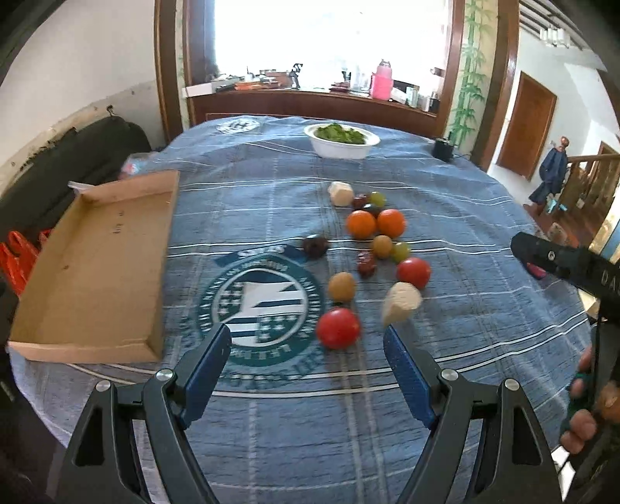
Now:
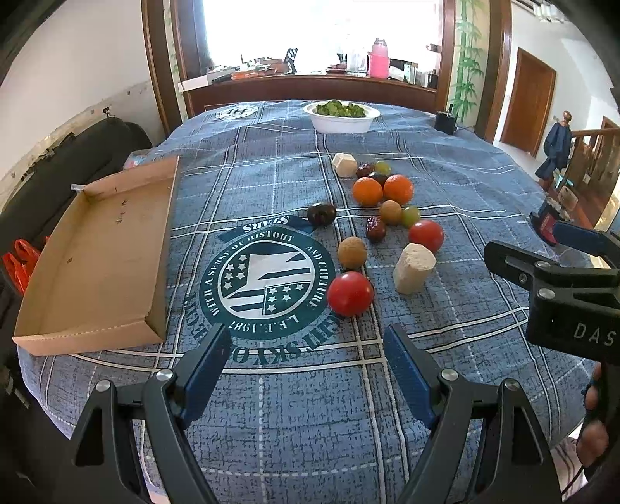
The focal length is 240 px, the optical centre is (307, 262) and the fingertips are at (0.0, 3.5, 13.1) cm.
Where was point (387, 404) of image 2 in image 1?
[368, 430]
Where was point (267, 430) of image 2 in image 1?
[258, 449]
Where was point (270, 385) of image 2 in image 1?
[261, 409]
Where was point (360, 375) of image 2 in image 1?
[344, 403]
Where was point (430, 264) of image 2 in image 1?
[415, 303]
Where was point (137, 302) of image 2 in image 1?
[135, 322]
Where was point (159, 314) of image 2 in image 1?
[156, 334]
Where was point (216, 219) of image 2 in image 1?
[213, 241]
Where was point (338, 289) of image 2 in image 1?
[327, 323]
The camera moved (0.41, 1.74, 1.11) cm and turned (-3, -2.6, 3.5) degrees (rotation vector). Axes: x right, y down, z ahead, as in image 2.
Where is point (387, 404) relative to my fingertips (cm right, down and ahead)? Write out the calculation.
Same point in image 1: (368, 430)
Lens distortion: too large to triangulate
Depth ~ 12.6 cm
Right of the camera ~ 5.1 cm
Down from the camera ~ 9.0 cm
Offset = (right, down, depth) - fingertips = (5.1, 9.0, 12.6) - (0.0, 3.5, 13.1) = (5.1, 5.5, -0.5) cm
If I closed now, would that point be between the fingertips? no
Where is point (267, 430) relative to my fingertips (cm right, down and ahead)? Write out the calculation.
Same point in image 1: (258, 449)
Lens distortion: too large to triangulate
Depth ~ 11.5 cm
Right of the camera ~ -2.3 cm
Down from the camera ~ 10.0 cm
Offset = (right, down, depth) - fingertips = (-2.3, 10.0, 11.5) - (0.0, 3.5, 13.1) = (-2.3, 6.5, -1.6) cm
If I closed now, would that point be between the fingertips? no
